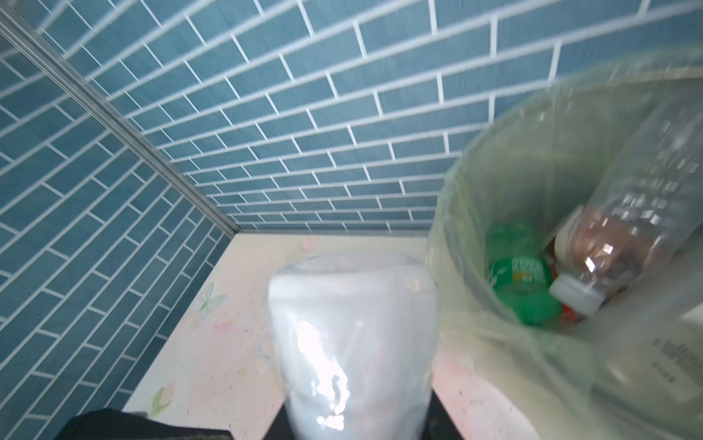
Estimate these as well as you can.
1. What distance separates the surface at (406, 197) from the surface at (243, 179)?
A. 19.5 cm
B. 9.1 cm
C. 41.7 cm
C.
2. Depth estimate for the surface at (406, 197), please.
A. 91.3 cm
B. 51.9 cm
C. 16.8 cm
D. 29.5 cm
B.
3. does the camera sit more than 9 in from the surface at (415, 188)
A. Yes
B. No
A.
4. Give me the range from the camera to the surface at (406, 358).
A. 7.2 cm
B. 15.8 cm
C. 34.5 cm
A.
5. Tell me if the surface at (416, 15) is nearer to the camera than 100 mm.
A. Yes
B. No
B.
